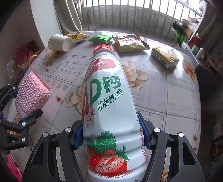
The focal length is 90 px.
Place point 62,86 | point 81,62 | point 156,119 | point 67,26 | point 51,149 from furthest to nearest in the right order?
point 67,26 > point 81,62 > point 62,86 > point 156,119 > point 51,149

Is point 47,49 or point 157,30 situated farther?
point 157,30

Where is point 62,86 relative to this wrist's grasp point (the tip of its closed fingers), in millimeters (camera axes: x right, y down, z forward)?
(-130, -51, 56)

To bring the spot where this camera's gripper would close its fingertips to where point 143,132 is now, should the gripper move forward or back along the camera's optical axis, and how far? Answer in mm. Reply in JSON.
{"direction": "back", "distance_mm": 50}

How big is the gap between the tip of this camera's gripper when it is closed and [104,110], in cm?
5.8

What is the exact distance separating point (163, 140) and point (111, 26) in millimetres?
2069

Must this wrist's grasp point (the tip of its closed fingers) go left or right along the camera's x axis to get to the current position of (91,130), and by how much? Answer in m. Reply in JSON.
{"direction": "left", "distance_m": 0.022}

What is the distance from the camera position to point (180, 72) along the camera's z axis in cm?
18.5

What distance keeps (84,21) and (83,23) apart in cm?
4.3

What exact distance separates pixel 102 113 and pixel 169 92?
15.0 cm

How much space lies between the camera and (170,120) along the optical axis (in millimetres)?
123

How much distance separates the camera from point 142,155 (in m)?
0.063

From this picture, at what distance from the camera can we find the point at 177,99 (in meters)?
0.143

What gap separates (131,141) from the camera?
0.215 feet

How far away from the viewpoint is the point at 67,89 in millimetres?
180

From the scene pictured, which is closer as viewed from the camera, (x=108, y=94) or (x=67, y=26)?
(x=108, y=94)

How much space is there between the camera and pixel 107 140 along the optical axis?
0.063 m

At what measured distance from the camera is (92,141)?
0.065 m

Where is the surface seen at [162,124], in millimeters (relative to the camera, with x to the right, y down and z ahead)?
(83, 54, 122)

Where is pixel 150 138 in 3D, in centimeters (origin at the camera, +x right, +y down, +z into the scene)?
(3.5, 4.4, 6.9)

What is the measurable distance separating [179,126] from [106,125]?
0.138 metres

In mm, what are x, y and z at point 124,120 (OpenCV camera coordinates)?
(9, 25, 74)

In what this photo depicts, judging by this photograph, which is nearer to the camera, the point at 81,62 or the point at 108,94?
the point at 108,94

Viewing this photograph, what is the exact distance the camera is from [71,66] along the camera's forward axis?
22.0 cm

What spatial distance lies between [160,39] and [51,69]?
1870 millimetres

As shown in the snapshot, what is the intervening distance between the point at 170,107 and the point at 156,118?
0.039 meters

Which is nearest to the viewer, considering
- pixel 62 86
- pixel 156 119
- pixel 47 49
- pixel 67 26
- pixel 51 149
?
pixel 51 149
